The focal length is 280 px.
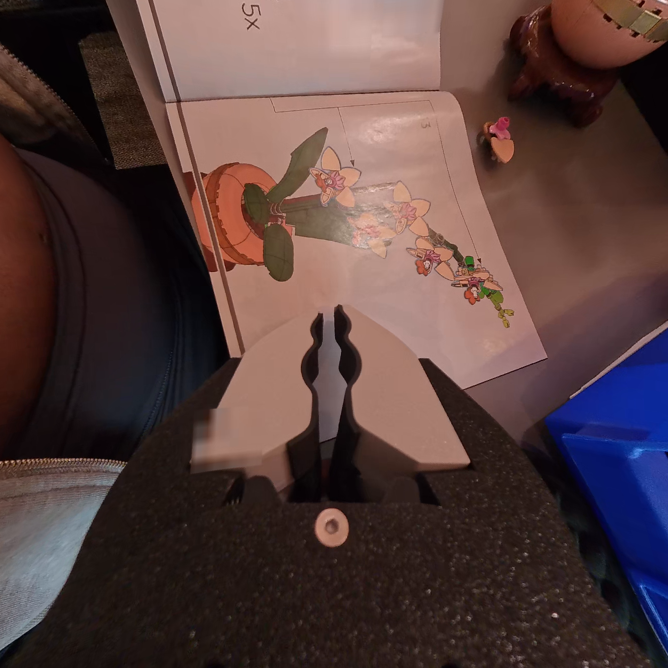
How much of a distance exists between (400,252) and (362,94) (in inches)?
4.40

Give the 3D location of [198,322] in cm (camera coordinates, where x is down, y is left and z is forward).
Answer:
(-0.9, 10.9, 22.6)

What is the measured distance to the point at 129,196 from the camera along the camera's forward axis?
0.230 meters

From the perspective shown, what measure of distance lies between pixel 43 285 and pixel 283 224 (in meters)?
0.122

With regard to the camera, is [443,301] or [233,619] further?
[443,301]

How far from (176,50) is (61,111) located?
0.142m

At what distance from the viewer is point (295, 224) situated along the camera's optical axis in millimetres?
155

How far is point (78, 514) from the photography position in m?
0.137

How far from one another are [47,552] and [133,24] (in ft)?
0.916

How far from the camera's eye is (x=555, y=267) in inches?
7.33

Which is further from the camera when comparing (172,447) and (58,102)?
(58,102)

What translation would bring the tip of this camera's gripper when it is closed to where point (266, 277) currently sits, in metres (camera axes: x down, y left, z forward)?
(-0.019, 0.033, 0.003)

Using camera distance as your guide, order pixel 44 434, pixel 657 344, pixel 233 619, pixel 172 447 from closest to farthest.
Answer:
pixel 233 619, pixel 172 447, pixel 44 434, pixel 657 344

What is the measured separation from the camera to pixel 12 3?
0.199 metres

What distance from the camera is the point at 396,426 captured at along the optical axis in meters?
0.072

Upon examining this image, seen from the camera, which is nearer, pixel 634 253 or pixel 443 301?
pixel 443 301

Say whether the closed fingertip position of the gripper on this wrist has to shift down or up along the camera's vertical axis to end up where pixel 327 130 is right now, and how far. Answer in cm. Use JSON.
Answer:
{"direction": "up", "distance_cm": 11.3}

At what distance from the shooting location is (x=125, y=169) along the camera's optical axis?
0.269m

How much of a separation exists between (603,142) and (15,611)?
0.458m

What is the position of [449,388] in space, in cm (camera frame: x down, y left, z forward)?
(1.6, -3.4, 8.3)

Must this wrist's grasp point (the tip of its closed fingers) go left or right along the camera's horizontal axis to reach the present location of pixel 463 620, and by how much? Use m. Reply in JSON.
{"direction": "right", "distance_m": 0.020}

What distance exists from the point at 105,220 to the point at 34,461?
0.148 m

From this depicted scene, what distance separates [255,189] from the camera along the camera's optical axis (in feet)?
0.506

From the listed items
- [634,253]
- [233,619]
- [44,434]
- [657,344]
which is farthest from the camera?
[634,253]

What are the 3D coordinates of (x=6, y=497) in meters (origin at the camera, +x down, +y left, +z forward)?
(0.061, 0.121, 0.104)

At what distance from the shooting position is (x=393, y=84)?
0.616 feet

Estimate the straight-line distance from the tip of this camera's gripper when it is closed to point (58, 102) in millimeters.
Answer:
273
